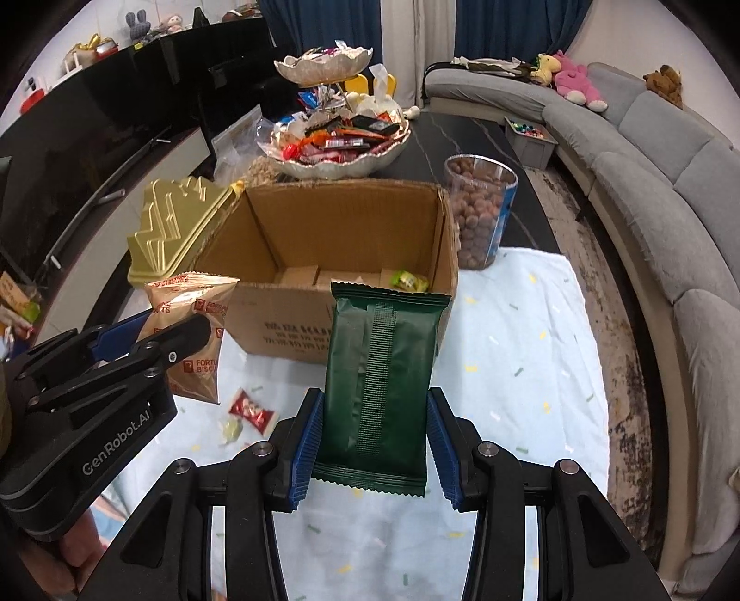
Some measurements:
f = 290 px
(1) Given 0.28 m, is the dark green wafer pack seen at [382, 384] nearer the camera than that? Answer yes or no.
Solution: Yes.
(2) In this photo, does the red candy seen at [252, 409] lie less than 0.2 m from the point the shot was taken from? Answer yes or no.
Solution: No.
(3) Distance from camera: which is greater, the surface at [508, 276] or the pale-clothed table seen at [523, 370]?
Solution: The surface at [508, 276].
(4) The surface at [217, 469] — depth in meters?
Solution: 0.069 m.
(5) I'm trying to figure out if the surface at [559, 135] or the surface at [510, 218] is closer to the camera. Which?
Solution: The surface at [510, 218].
